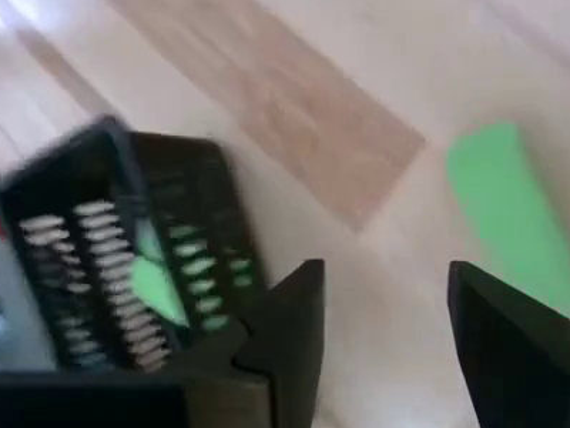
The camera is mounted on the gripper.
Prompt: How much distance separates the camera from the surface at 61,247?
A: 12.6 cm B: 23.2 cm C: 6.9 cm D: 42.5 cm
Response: B

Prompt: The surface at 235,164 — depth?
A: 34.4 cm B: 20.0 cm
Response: B

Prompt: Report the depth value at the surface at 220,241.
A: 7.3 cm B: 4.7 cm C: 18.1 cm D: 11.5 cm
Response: C

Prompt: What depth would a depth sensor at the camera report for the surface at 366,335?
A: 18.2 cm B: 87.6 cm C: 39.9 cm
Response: A

